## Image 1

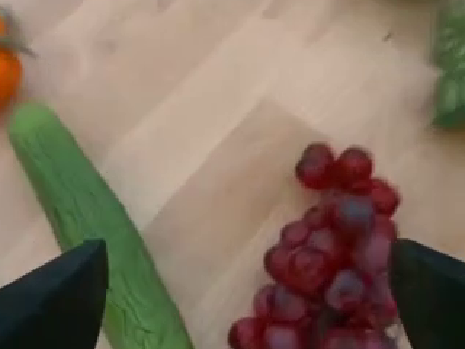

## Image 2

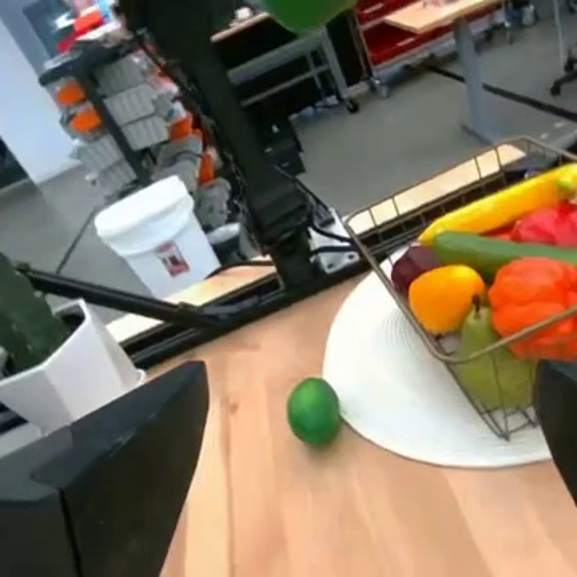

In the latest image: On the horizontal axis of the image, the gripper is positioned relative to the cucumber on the left.
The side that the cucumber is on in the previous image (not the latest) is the left.
